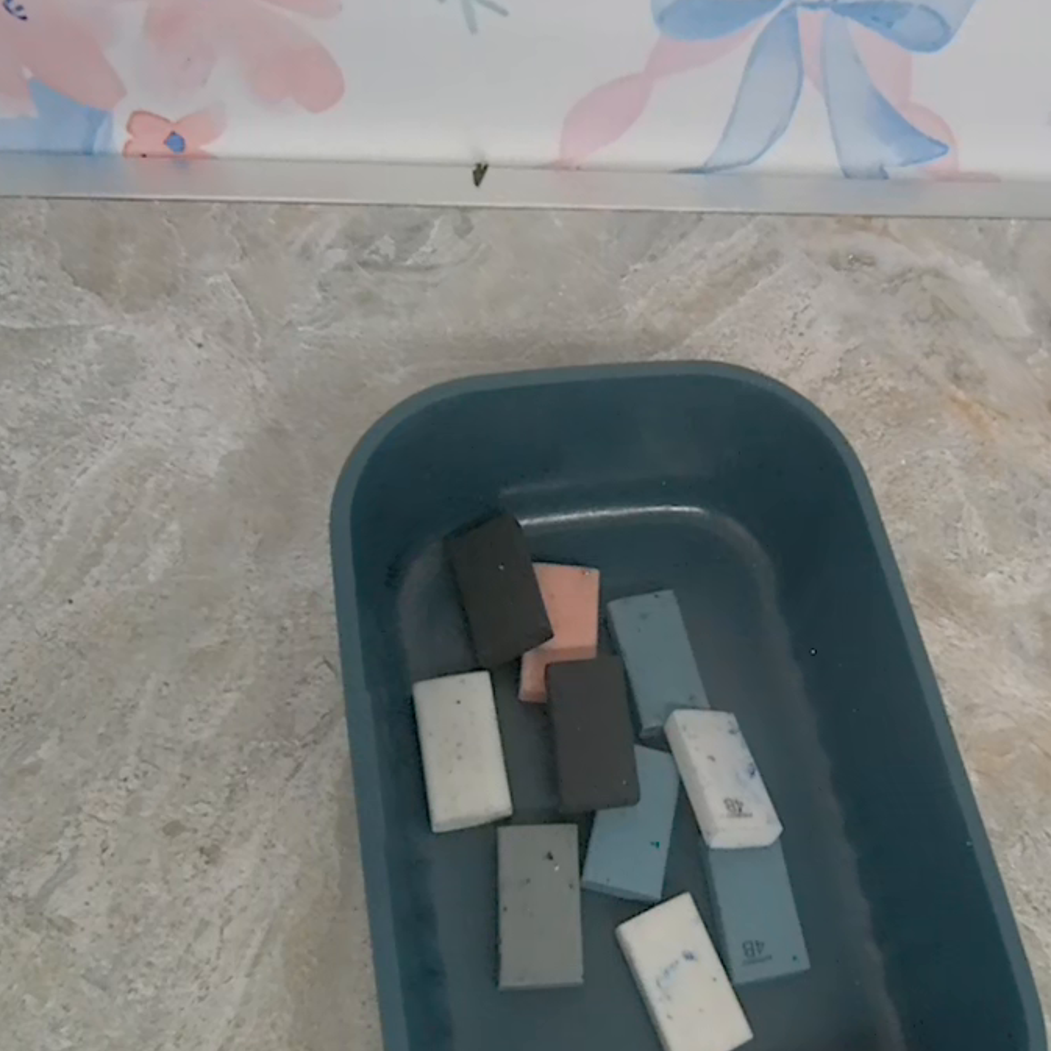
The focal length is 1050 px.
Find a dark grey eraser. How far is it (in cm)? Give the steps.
Pixel: (492, 548)
Opposite edges: (478, 523), (518, 658)
Size in pixels = sqrt((518 - 478)^2 + (658 - 523)^2) = 141 px
Physical size: about 4.7 cm
Distance from the camera = focal length * physical size / size in pixels = 1050 * 4.7 / 141 = 35.0 cm
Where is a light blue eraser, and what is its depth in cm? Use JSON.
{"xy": [639, 828], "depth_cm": 32.7}
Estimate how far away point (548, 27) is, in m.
0.424
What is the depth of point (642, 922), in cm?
31.5
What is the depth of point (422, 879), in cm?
31.3
